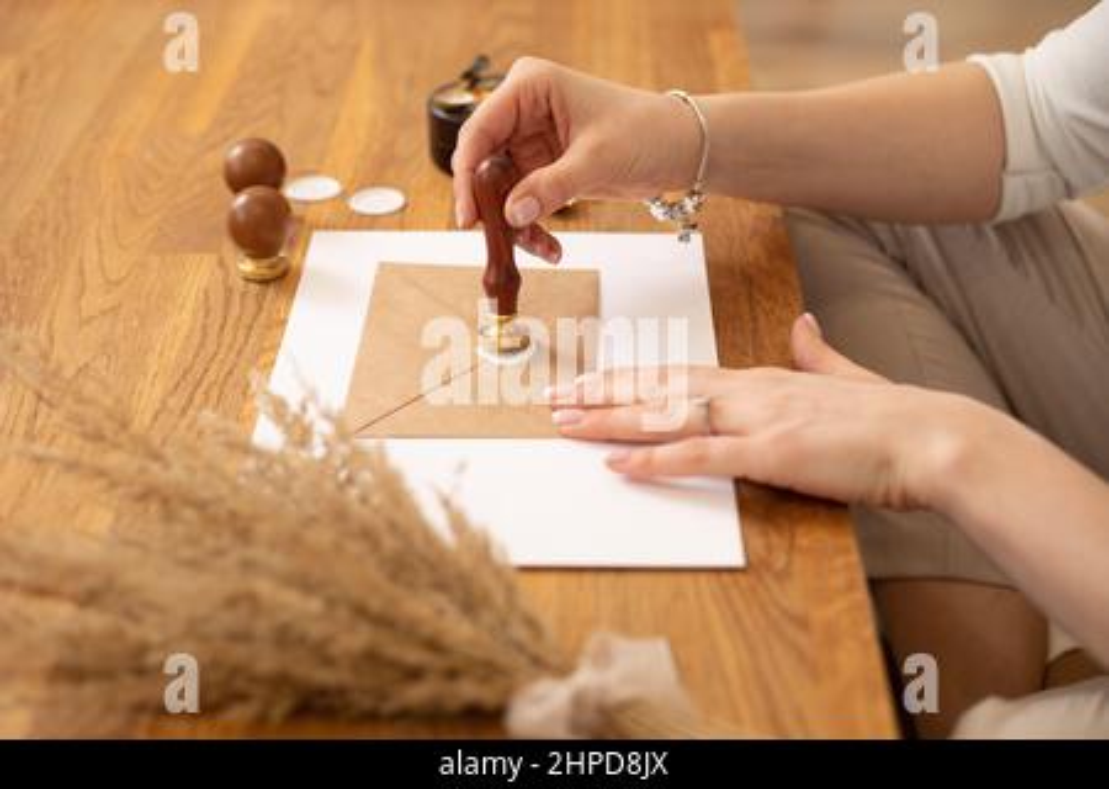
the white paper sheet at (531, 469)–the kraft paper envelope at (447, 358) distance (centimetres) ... 9.5
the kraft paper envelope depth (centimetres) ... 91.9
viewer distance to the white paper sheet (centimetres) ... 85.1
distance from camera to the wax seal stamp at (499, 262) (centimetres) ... 93.3
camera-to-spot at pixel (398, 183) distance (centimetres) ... 107.3
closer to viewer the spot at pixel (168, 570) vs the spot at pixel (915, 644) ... spot at pixel (168, 570)
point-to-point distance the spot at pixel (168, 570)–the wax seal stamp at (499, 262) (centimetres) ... 27.7
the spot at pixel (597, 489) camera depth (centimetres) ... 83.9
